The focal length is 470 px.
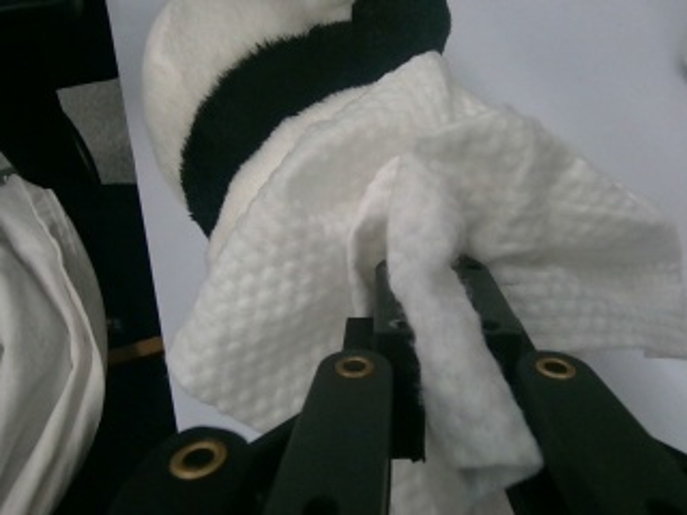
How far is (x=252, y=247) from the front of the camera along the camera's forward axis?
0.100m

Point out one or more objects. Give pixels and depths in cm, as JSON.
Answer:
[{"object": "white embossed wipe", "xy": [484, 247], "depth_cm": 10.7}]

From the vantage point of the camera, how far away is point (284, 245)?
10.0 centimetres

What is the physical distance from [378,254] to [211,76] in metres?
0.094

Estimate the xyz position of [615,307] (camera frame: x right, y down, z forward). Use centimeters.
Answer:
(6.9, 1.3, 11.2)

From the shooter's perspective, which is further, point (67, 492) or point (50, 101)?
point (50, 101)

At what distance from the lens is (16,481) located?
11.03 inches

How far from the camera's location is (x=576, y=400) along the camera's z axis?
61 millimetres

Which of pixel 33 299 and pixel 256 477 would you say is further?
pixel 33 299

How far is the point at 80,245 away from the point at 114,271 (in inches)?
1.25

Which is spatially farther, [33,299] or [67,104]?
[67,104]

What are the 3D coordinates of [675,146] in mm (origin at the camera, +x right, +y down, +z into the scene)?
(194, -65, 257)

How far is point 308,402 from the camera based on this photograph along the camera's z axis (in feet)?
0.211

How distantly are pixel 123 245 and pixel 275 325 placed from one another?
1.127 feet

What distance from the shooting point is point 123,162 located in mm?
1452

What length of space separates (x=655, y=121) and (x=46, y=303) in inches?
16.05

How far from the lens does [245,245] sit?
10.0 cm

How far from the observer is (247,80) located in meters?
0.155
